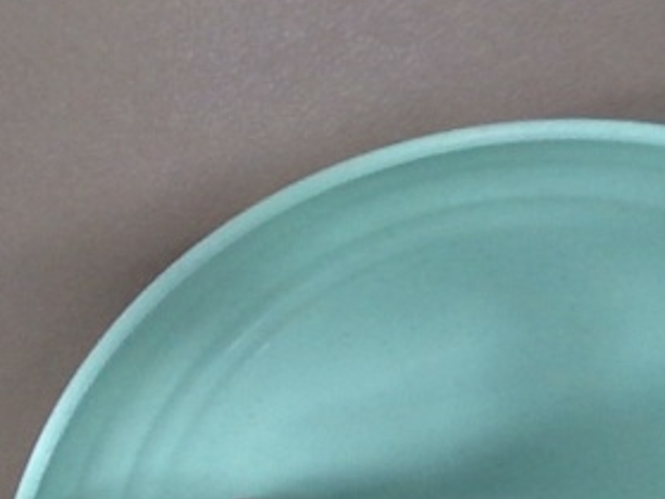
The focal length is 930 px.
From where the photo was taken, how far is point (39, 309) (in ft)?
0.603

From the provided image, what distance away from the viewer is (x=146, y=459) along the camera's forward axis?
174 millimetres

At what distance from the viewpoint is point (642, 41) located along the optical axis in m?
0.166

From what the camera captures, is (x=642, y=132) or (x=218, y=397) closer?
(x=642, y=132)

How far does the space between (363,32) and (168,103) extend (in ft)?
0.130

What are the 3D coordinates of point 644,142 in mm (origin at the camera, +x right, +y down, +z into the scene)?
(48, -17, 142)

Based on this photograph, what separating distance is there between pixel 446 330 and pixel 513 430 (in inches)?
0.90

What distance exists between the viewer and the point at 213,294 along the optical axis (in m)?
0.160

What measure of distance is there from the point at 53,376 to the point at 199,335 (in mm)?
39

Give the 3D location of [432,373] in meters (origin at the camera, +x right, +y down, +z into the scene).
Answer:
(0.019, 0.023, 0.173)

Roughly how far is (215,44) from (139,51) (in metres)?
0.015

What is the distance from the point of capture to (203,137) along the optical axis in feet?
0.578

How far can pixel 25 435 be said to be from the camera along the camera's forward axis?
188 mm

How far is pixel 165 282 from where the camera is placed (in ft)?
0.497

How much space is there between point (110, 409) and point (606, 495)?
92mm

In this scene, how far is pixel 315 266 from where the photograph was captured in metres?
0.165

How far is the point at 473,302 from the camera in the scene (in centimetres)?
16.9

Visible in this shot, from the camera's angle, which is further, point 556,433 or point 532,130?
point 556,433

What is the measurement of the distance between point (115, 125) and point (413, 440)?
0.082m

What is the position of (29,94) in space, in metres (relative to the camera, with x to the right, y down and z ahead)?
(-0.058, -0.030, 0.178)

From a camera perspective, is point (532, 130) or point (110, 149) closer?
point (532, 130)
